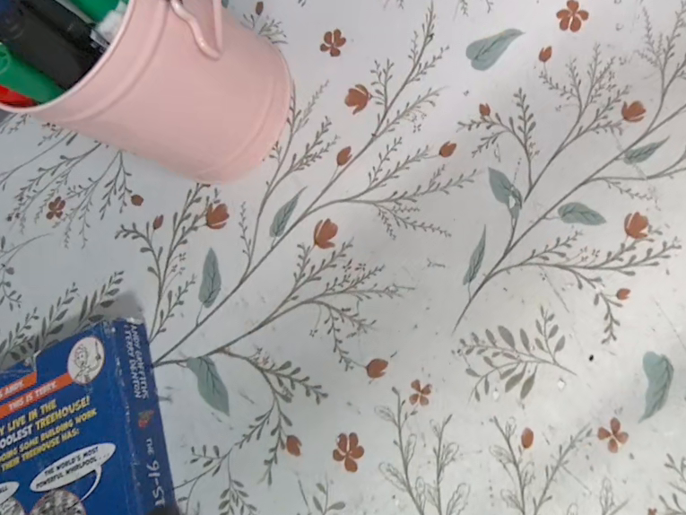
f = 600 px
How far away does the spot at pixel 581,417 sit from the point where this was shot in centimeters? No need to be exact. Say it as you would aloud. twenty-six centimetres
Tell me how far into the scene the spot at pixel 548,481 sits, measured from the camera. I need it in centimeters. No need to be exact. Say it as you would aloud. twenty-six centimetres
In this picture, how far from the camera is the spot at pixel 216,145 in centimeters? No need to be exact. Say it as you would aloud. thirty-five centimetres
Please tell me the depth of the spot at pixel 408,213 as seen from the camera. I need it in centimeters. No need to be exact. Say it as you would aloud. thirty-two centimetres
I want to know how far the spot at pixel 634,253 is from the camera. I need it in centimeters. No need to be exact. Say it as you would aloud. twenty-six centimetres
need distance the spot at pixel 581,417 to the spot at pixel 347,187
I need it in centimeters. No need to be exact. Say it as you would aloud. sixteen centimetres
